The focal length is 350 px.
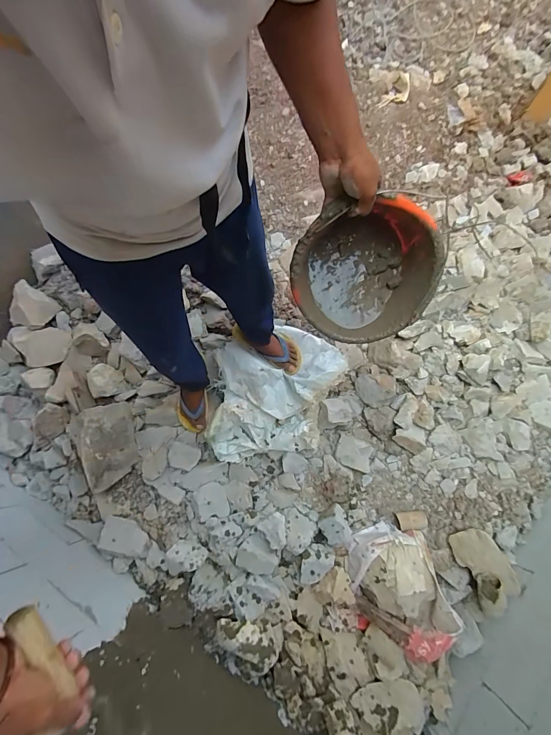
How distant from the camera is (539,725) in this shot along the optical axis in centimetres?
83.6

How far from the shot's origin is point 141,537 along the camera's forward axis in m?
1.198

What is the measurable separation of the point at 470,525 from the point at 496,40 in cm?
232.5

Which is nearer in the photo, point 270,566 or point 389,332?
point 389,332

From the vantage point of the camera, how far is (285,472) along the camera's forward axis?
1.263 metres

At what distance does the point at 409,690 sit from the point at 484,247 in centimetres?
158.7

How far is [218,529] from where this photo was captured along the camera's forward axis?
3.851ft

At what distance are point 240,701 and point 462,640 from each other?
0.685m

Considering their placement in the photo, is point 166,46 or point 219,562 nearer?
point 166,46

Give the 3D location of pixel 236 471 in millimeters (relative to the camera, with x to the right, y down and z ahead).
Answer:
(-138, 367, 1256)

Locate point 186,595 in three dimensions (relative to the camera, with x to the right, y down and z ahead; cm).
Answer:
(-28.6, 72.7, 113.5)

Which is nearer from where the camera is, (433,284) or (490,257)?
(433,284)

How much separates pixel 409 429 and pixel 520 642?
0.644 m

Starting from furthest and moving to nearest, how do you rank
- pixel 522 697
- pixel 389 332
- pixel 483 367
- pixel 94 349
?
pixel 94 349
pixel 483 367
pixel 522 697
pixel 389 332

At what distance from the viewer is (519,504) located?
1.236 metres

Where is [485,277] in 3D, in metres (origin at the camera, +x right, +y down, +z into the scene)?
(0.852, -0.365, 1.439)

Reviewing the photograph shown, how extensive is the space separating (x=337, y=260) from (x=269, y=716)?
1.252 meters

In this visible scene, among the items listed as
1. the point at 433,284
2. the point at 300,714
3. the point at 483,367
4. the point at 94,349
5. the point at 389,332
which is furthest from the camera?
the point at 94,349

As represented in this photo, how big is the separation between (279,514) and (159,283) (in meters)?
0.877

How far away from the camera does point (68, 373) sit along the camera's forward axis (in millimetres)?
1361

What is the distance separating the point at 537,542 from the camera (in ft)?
3.779

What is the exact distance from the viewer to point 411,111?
65.94 inches

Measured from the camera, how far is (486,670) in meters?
1.022
